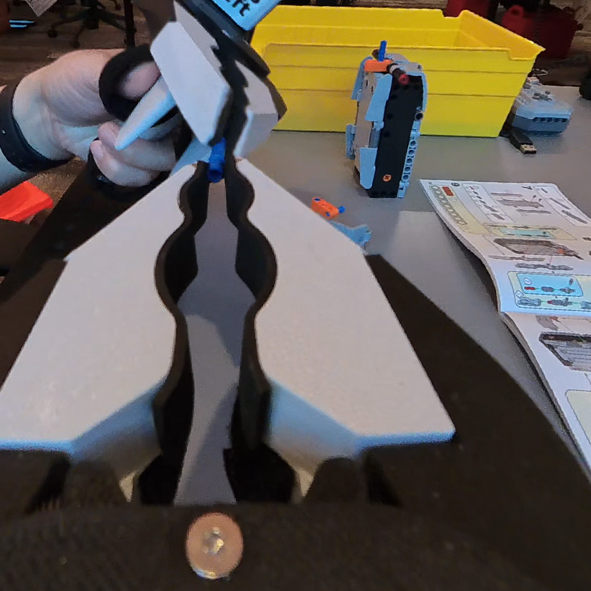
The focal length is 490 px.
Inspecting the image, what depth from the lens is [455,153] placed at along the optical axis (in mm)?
529

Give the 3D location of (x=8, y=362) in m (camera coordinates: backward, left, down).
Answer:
(-0.072, 0.044, 0.010)

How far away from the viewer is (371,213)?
42.2 centimetres

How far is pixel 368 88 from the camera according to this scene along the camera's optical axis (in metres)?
0.397

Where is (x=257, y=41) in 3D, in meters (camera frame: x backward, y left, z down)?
(-0.632, 0.051, -0.359)

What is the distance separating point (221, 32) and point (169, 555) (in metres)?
0.233

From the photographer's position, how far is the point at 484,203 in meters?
0.448

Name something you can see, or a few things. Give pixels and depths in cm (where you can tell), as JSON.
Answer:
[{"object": "yellow bin", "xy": [466, 80], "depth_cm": 50.9}, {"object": "blue pin", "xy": [214, 164]}]

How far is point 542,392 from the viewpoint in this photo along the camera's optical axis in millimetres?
301

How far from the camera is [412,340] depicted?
0.084m

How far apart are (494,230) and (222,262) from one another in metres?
0.217

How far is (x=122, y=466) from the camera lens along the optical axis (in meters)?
0.073

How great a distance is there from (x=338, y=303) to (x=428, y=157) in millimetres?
471

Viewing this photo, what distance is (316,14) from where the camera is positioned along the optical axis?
62.2 centimetres

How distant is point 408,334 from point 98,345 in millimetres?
50
